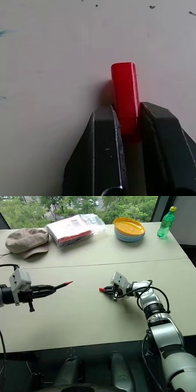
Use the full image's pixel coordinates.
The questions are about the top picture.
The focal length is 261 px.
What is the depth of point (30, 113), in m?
0.11
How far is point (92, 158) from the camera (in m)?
0.07
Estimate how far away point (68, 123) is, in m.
0.11
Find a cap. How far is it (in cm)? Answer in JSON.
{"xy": [125, 96], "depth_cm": 9.7}
